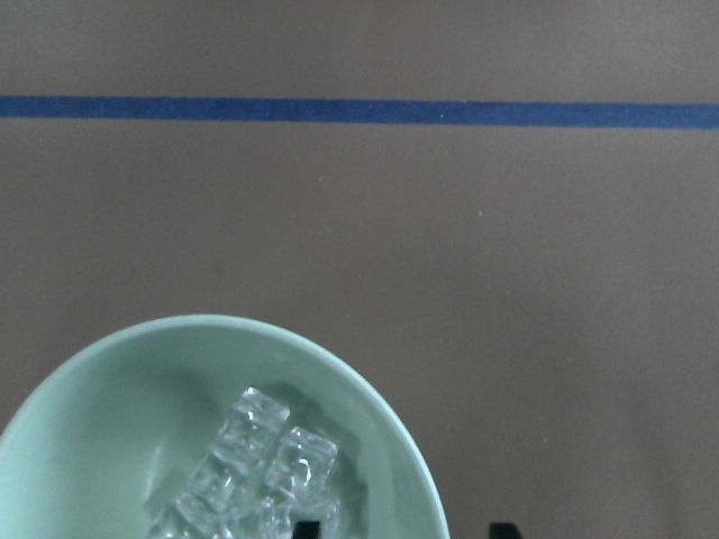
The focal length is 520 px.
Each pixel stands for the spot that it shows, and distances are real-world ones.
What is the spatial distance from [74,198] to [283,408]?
12.5 centimetres

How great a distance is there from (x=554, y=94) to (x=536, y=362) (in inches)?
4.00

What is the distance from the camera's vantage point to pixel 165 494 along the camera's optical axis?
0.605ft

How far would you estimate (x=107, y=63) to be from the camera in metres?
0.223

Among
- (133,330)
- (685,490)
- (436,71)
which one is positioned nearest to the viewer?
(133,330)

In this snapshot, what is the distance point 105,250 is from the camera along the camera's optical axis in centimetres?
21.1

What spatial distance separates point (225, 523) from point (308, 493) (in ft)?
0.098

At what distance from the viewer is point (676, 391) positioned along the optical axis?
7.09 inches

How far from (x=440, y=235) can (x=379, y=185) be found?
0.031 metres

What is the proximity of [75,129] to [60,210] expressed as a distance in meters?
0.035

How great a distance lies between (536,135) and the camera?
19.8 centimetres

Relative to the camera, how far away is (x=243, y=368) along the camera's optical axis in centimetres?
17.8

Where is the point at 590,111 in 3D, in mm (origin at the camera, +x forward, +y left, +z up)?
(196, -87, 59)

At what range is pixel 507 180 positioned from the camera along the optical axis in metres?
0.196

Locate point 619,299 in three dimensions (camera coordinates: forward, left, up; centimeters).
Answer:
(18.6, -9.3, -1.1)

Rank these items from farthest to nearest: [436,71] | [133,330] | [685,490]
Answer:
[436,71] → [685,490] → [133,330]

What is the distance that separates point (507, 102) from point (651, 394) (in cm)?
11.8

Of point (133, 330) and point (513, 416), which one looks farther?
point (513, 416)

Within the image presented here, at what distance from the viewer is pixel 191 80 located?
21.7cm

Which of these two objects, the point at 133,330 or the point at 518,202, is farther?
the point at 518,202

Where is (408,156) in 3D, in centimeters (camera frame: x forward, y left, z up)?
(20.2, -1.8, 4.3)

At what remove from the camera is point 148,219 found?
8.31 inches

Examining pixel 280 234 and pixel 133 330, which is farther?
pixel 280 234
